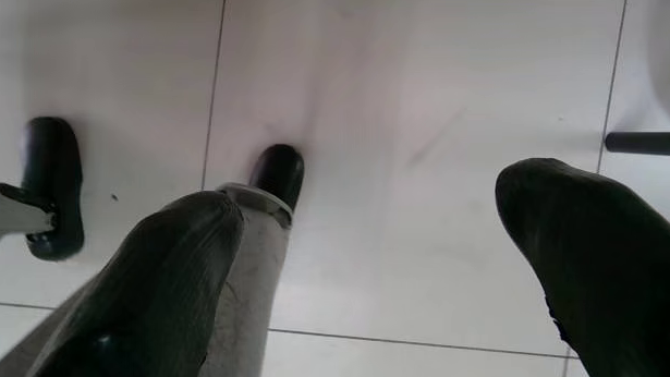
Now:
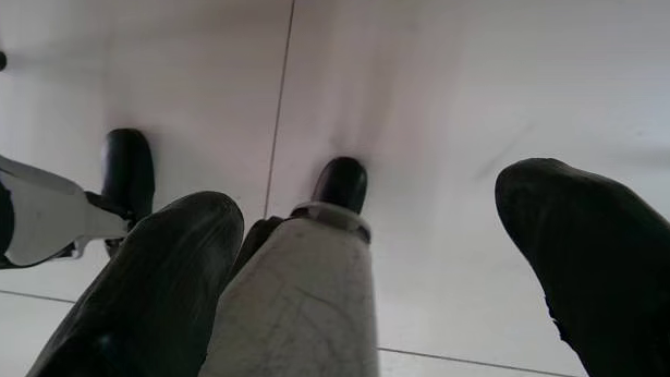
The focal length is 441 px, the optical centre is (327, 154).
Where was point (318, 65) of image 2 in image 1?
[253, 52]
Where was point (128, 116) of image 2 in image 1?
[49, 103]
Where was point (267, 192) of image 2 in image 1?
[202, 182]
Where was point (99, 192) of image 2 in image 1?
[18, 184]
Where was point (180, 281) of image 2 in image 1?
on the gripper
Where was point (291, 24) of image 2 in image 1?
[224, 9]
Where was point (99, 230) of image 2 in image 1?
[16, 224]
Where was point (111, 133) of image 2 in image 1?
[32, 121]
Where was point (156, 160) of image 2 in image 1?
[83, 150]
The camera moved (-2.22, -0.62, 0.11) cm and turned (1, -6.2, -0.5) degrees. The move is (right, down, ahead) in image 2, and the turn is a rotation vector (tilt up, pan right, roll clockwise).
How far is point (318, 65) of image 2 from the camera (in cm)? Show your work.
Same point in image 1: (253, 52)
Lens distortion: small
Corrected for the turn = (253, 52) rotated by (-1, 6.2, 0.5) degrees = (302, 61)
Shift in x = 302 - 318 = -16 px
Pixels from centre = 302 - 327 = -25 px
Depth = (focal length * move right - pixels from centre * move ahead) / shift = (441 * (-2.22) - (-25) * 0.11) / (-16) = (-979.02 - (-2.75)) / (-16) = -976.27 / (-16) = 61.0 cm
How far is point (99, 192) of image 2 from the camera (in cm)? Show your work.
Same point in image 1: (18, 184)
Lens distortion: small
Corrected for the turn = (18, 184) rotated by (-1, 6.2, 0.5) degrees = (84, 187)
Shift in x = 84 - 99 = -15 px
Pixels from centre = 84 - 327 = -243 px
Depth = (focal length * move right - pixels from centre * move ahead) / shift = (441 * (-2.22) - (-243) * 0.11) / (-15) = (-979.02 - (-26.73)) / (-15) = -952.29 / (-15) = 63.5 cm
